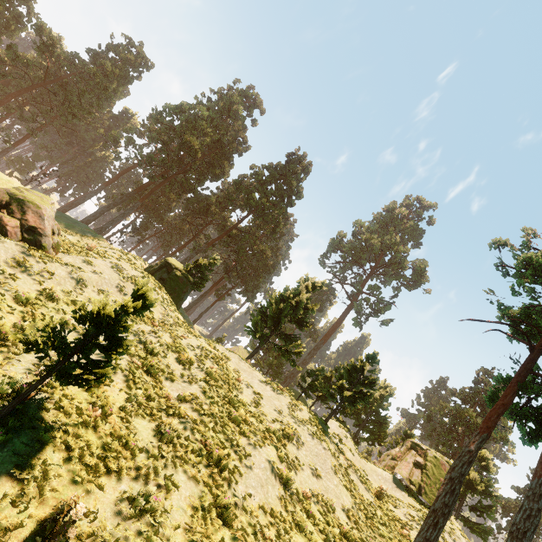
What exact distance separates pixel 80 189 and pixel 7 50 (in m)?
31.4

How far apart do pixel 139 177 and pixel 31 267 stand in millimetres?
70968

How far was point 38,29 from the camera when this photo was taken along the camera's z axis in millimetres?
42679

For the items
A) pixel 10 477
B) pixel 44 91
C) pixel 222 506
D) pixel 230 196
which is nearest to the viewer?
pixel 10 477

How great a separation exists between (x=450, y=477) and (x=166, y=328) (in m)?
15.2

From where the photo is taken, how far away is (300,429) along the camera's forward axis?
1438cm

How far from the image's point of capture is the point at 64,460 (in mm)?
5641

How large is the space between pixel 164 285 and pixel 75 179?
212 ft

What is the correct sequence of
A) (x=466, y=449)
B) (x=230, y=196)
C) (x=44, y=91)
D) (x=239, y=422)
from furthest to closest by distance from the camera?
(x=44, y=91)
(x=230, y=196)
(x=466, y=449)
(x=239, y=422)

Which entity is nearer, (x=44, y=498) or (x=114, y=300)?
(x=44, y=498)

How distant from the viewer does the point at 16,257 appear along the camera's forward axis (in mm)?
11612

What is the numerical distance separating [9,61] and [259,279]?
6875 cm

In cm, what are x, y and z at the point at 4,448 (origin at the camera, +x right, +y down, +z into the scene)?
(-480, 321, 500)

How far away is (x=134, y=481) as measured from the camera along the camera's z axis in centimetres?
629

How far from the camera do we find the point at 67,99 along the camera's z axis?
46.6m

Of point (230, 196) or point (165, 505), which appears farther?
point (230, 196)

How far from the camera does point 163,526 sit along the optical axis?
567 cm

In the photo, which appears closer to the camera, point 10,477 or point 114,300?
point 10,477

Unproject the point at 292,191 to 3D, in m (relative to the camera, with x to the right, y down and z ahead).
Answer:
(3.33, -12.45, 43.56)

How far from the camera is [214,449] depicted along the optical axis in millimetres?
8602

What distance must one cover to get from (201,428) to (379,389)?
32416 mm

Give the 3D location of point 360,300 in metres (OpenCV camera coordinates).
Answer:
(16.09, 5.34, 49.60)

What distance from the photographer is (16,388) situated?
6.33 metres
